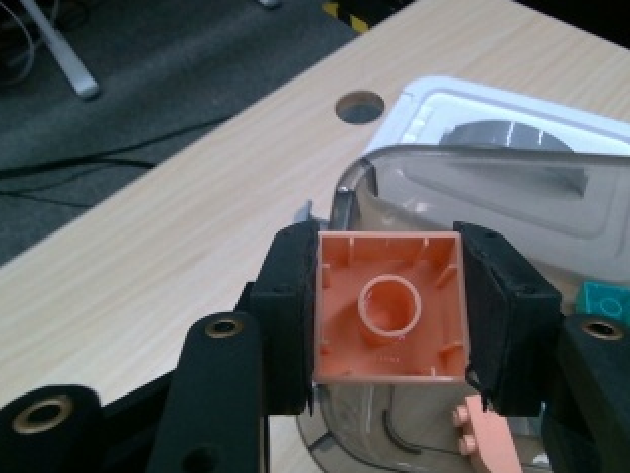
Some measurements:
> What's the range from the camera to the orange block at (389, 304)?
About 10.6 cm
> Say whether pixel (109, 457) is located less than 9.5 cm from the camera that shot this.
Yes
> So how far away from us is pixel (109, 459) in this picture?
About 6.4 cm
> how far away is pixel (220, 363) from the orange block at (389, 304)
About 5.1 cm
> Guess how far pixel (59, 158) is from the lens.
About 139.6 cm
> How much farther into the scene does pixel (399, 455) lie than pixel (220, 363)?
About 20.0 cm
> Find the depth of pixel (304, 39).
About 157.8 cm
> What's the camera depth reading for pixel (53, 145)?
About 143.0 cm
